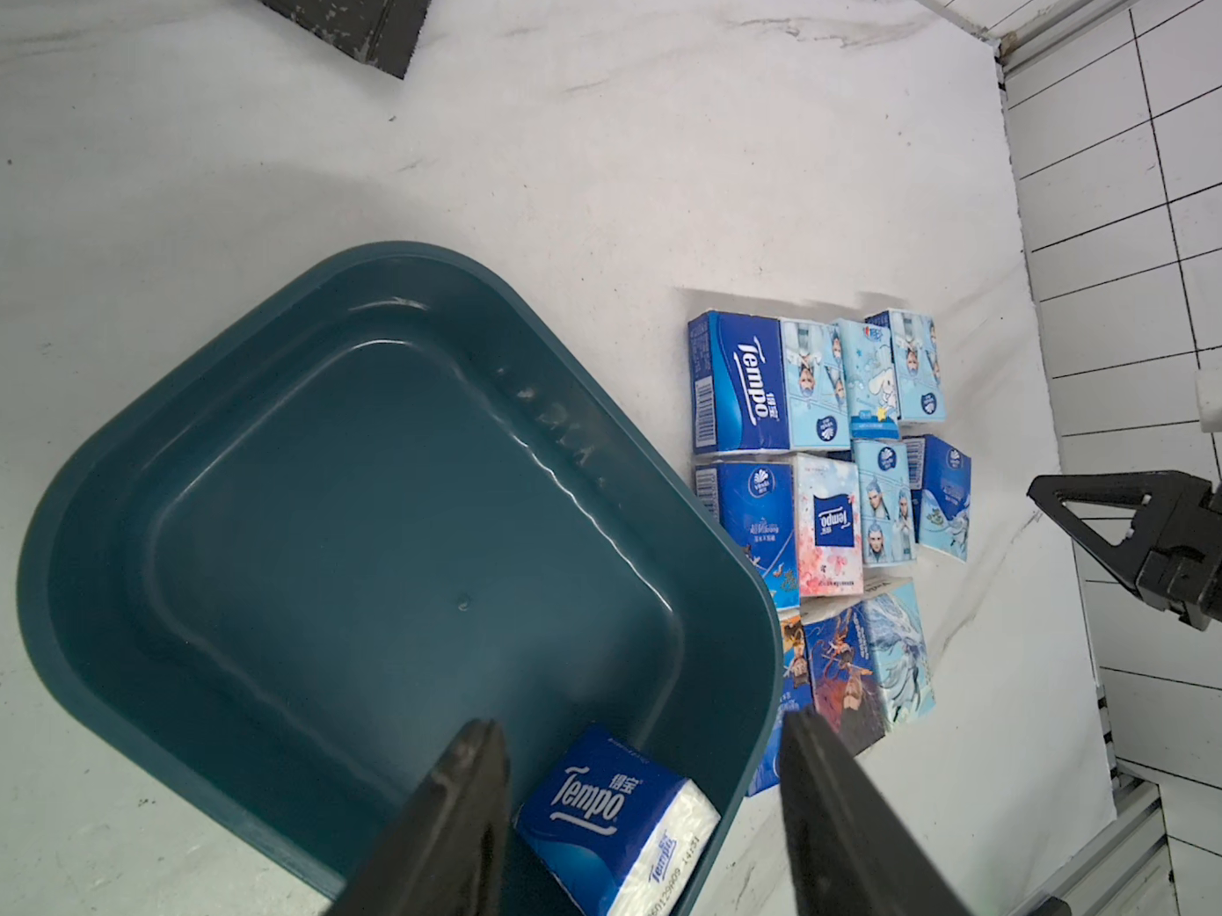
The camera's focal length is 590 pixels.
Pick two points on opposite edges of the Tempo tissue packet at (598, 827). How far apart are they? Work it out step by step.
Real span ≈ 7.1 cm
Endpoints: (535, 790), (686, 880)
Span in pixels = √((686 − 535)² + (880 − 790)²) = 176 px
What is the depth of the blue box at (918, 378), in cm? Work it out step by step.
Real span ≈ 7.7 cm
Endpoints: (896, 310), (933, 421)
Span in pixels = √((933 − 896)² + (421 − 310)²) = 117 px
Distance from the camera = focal length × real span / span in pixels = 590 × 7.7 / 117 = 38.8 cm
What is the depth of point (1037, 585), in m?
0.522
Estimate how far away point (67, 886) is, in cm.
18.3
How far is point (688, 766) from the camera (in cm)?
25.5
